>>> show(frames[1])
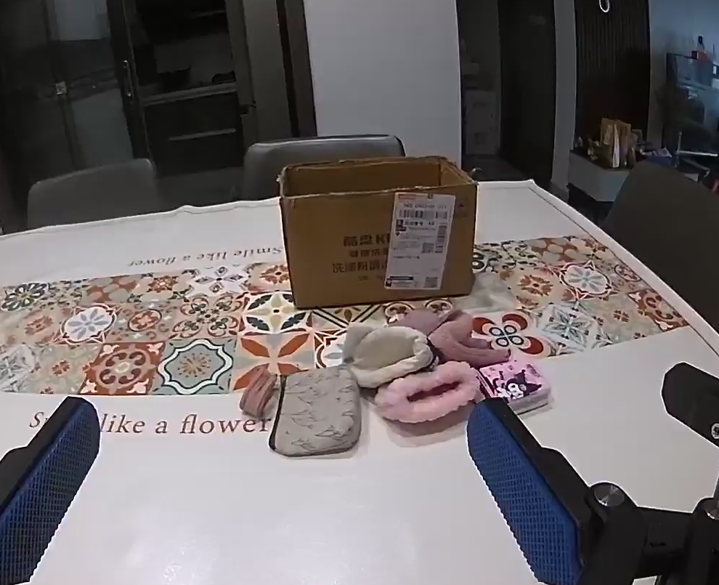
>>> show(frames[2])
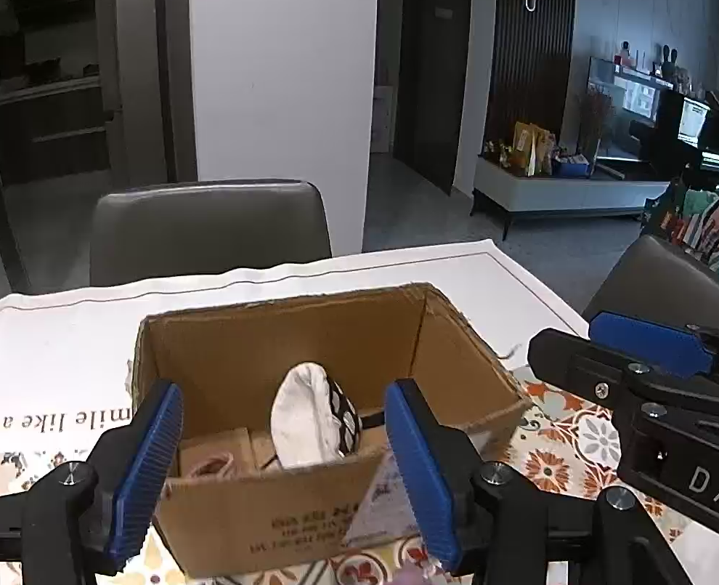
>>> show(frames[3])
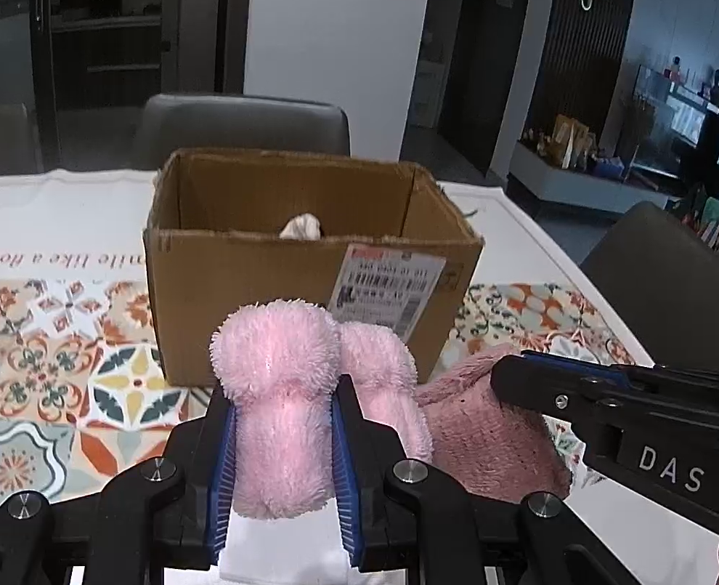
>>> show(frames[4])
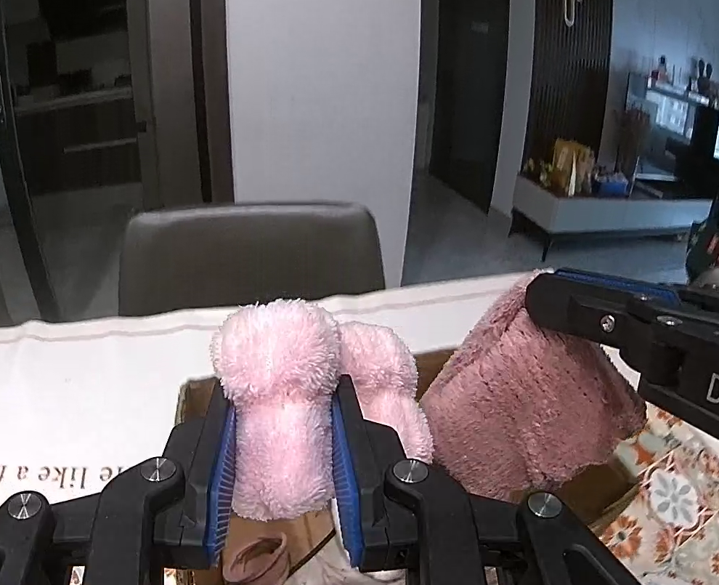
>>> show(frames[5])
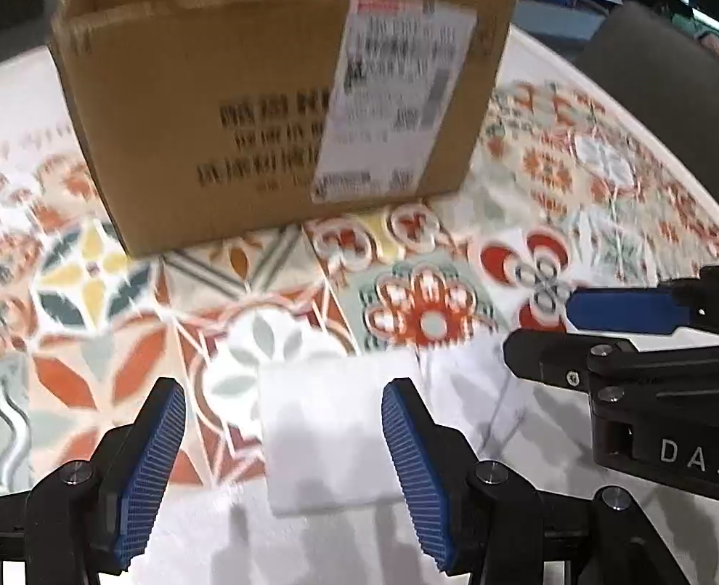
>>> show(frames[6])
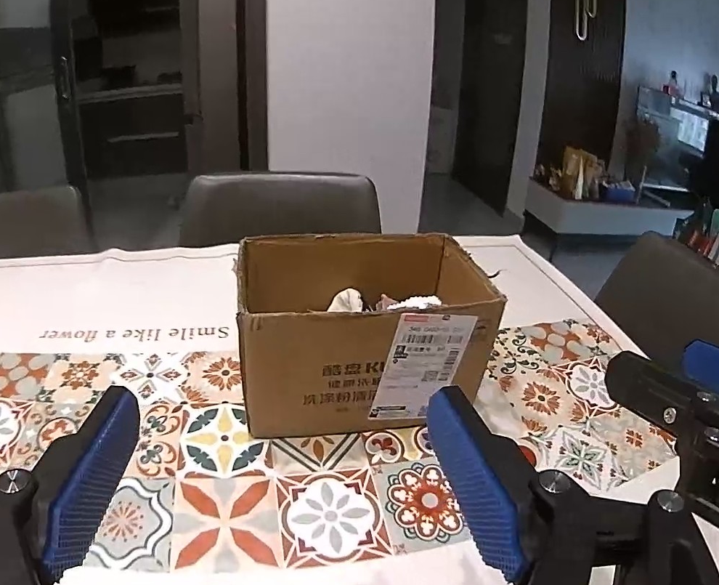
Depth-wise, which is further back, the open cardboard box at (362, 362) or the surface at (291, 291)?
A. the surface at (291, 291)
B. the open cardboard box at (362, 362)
A.
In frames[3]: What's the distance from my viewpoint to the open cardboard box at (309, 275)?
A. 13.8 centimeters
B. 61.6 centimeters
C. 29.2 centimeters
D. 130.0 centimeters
C.
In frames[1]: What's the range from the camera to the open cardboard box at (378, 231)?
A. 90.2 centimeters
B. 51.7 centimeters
B.
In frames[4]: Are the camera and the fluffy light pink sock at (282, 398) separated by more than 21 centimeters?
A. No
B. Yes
A.
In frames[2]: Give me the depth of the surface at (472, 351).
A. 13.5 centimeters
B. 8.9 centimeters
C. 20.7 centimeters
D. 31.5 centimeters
D.
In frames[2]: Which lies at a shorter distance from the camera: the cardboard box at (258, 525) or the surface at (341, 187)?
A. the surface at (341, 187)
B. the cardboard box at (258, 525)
B.
